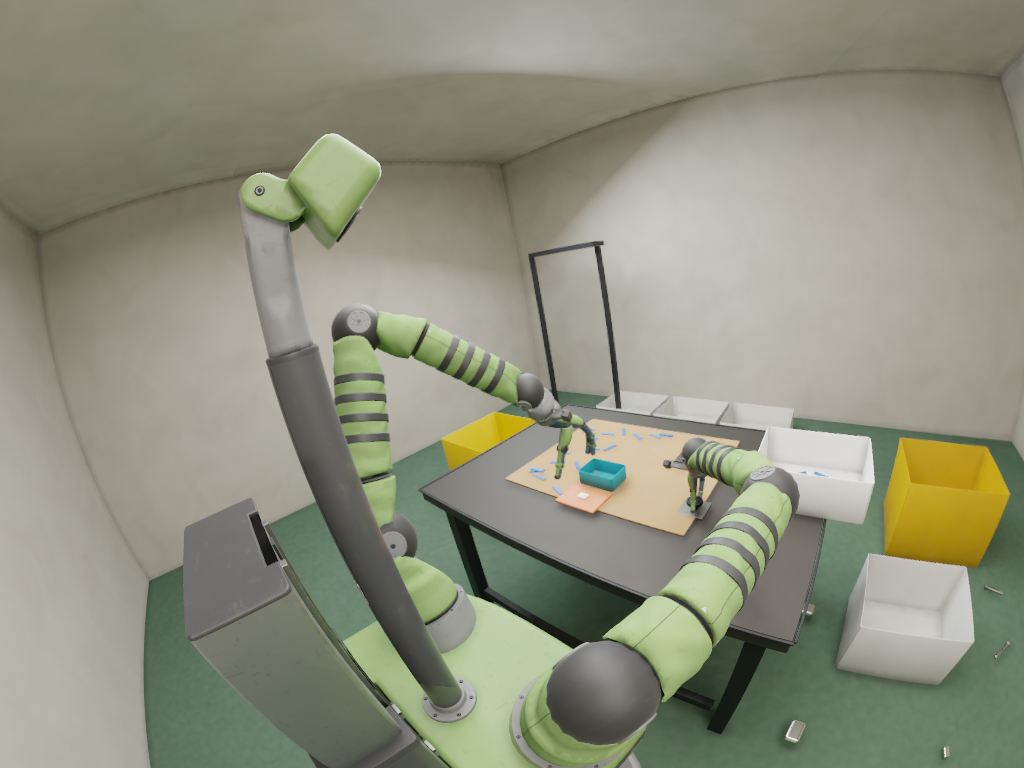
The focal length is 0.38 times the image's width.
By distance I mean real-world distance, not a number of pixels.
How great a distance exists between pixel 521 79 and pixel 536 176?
1.80m

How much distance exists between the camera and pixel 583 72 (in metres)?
1.99

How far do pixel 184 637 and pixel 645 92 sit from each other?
16.338ft

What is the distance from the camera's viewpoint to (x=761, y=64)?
1649mm

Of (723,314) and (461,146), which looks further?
(461,146)

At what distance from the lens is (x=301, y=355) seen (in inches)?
11.71

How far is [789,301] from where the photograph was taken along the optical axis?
2495mm

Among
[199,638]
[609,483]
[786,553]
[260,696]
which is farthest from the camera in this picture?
[609,483]

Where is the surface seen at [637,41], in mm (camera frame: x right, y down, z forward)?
(738, -2015, 1571)

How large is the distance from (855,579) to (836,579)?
4.19 inches

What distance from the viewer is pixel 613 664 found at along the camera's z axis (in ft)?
0.96

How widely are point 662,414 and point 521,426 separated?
4.229 feet

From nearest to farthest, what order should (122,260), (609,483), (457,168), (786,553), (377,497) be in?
(377,497), (786,553), (609,483), (122,260), (457,168)

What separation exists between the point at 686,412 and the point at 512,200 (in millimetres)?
2983

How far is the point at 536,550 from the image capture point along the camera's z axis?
103.5 cm

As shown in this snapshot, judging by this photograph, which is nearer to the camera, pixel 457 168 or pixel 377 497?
pixel 377 497

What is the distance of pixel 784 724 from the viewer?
71.8 centimetres

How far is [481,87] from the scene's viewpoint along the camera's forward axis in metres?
2.06

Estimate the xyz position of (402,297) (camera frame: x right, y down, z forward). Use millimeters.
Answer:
(-1010, -798, 3427)

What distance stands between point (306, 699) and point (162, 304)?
3.06m

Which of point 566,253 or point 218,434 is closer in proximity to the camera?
point 218,434

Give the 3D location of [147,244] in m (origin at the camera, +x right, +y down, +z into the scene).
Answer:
(-2.656, -1.016, 1.808)

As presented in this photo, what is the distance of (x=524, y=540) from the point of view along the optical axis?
1093 millimetres
